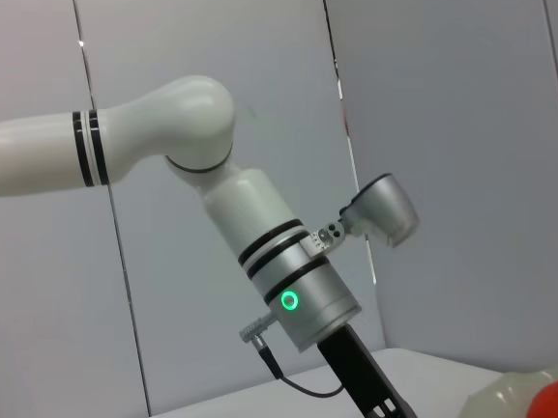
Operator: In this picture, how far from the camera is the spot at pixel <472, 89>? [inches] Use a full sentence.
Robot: Seen from the camera, the spot at pixel <472, 89> lies at a depth of 29.6 inches.
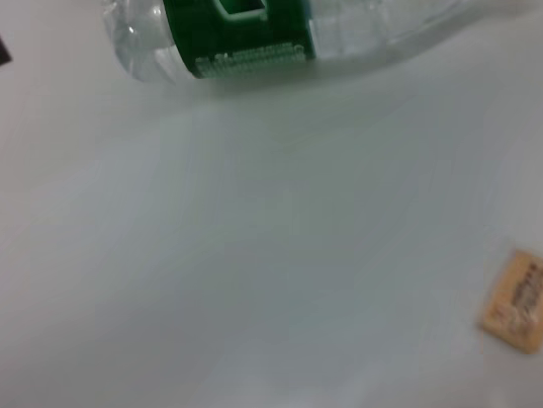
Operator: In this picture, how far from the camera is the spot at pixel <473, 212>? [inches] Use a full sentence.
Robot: Seen from the camera, the spot at pixel <473, 212> lies at a depth of 9.5 inches.
